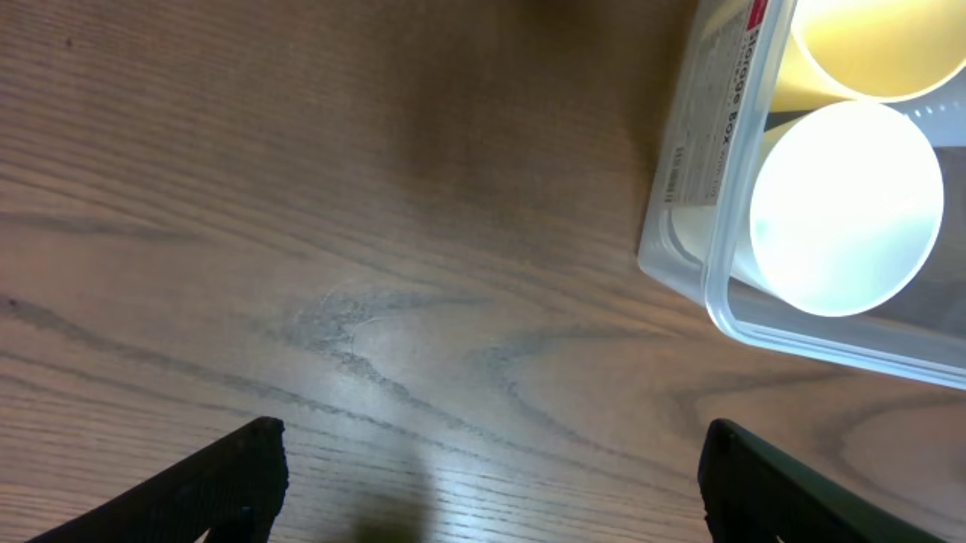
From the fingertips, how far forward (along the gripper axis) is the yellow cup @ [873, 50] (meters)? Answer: 0.141 meters
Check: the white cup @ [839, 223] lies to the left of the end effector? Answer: no
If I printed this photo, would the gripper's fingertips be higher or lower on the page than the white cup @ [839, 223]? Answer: lower
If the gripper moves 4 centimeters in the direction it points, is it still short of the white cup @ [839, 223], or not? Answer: yes
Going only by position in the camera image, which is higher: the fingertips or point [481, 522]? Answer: the fingertips
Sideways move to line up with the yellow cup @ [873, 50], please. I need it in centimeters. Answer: 15.3 centimeters to the right
